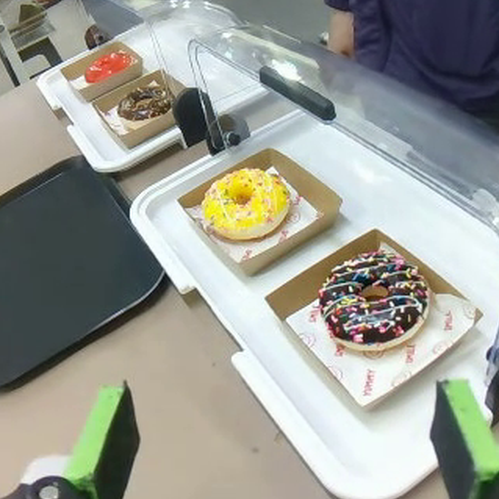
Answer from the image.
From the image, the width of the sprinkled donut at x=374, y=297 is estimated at 88 mm.
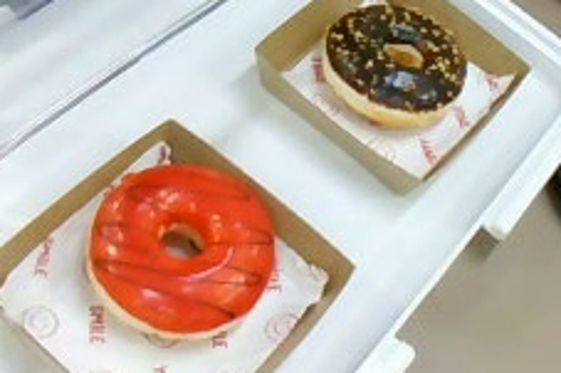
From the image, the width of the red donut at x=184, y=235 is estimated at 91 mm.
